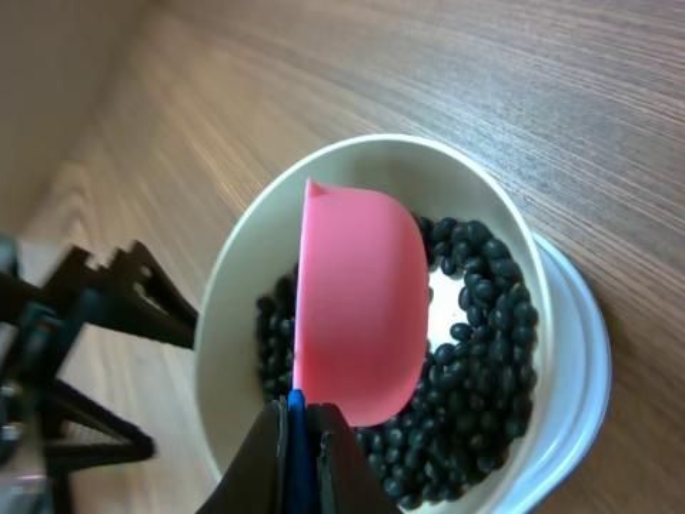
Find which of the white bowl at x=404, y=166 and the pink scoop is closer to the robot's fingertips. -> The pink scoop
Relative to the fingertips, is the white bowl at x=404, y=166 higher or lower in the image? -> Higher
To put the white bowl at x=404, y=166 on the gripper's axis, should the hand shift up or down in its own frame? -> Up
